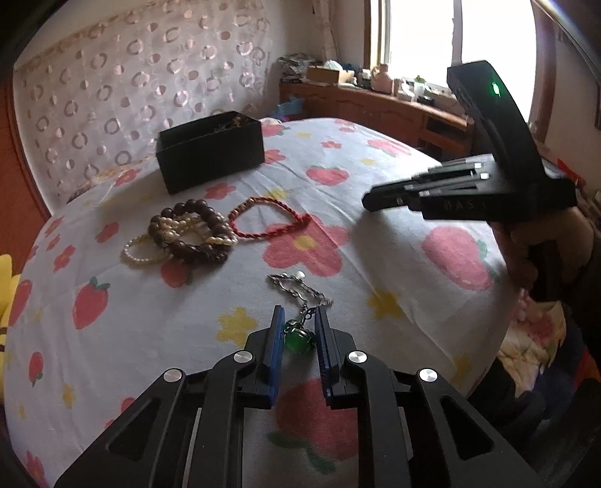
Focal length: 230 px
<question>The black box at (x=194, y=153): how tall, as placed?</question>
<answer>5.8 centimeters.</answer>
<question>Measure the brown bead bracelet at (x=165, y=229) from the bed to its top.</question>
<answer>1.9 centimeters.</answer>
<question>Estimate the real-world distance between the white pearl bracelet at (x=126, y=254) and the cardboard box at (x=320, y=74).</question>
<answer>194.1 centimeters.</answer>
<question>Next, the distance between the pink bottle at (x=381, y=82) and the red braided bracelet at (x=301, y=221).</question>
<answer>173.0 centimeters.</answer>
